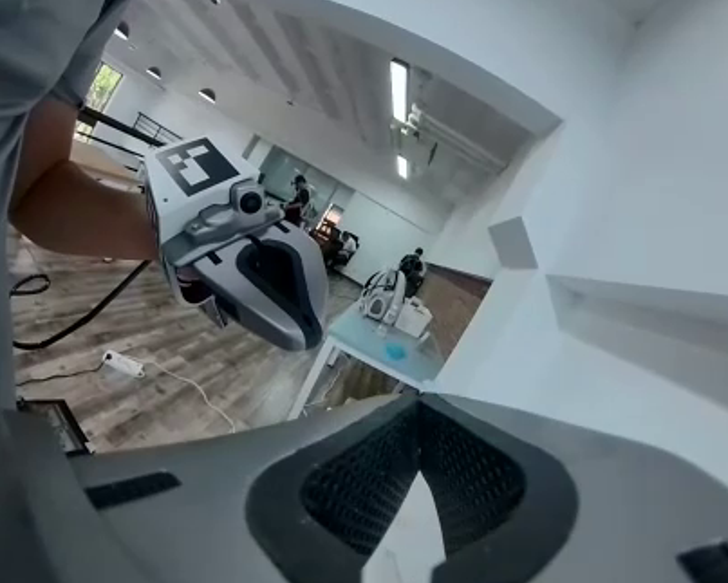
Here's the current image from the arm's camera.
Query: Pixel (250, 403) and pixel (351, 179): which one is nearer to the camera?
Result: pixel (250, 403)
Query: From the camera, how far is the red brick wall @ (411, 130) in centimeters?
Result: no red brick wall in this image
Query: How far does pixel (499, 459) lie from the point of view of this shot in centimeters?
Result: 7
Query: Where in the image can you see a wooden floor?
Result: (179, 399)
